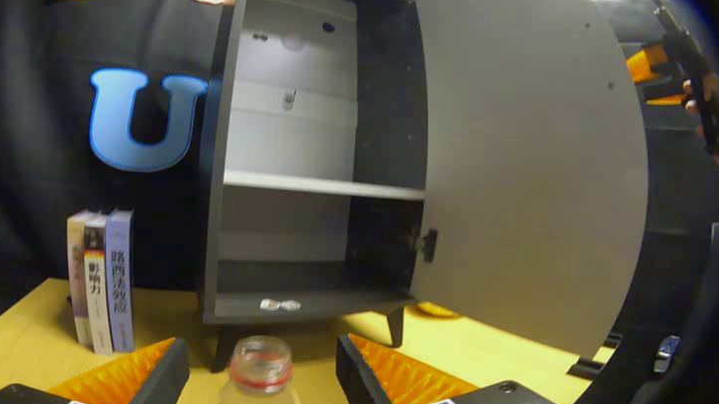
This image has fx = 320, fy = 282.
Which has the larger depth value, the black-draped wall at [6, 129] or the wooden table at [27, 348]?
The black-draped wall.
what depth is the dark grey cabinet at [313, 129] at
70 cm.
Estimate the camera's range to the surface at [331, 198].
71 cm.
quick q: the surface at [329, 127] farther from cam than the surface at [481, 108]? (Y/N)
Y.
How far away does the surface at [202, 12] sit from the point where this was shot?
68 cm.
